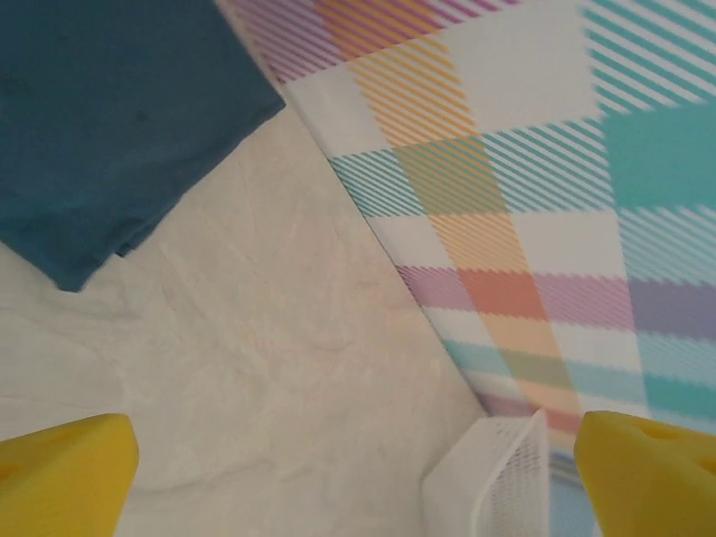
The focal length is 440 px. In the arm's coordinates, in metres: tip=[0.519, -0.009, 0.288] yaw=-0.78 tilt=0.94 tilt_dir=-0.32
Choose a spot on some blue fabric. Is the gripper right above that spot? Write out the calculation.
Blue fabric: pixel (128, 95)
Going straight down, the gripper lands at: (6, 307)
Gap right in the picture ≈ 0.067 m
Gap up in the picture ≈ 0.134 m
Picture right, in the arm's axes = (cos(yaw), sin(yaw)) = (cos(-0.78), sin(-0.78)) = (0.711, -0.703)
Picture up, in the arm's axes = (-sin(yaw), cos(yaw)) = (0.703, 0.711)
Move = gap right × picture right + gap up × picture up = 0.067 × (0.711, -0.703) + 0.134 × (0.703, 0.711) = (0.142, 0.048) m
Target = tip + move = (0.519, -0.009) + (0.142, 0.048) = (0.661, 0.039) m
Distance to move = √(0.142² + 0.048²) = 0.150 m
Lined up (within 0.02 m)? 0.150 ≥ 0.02, so no
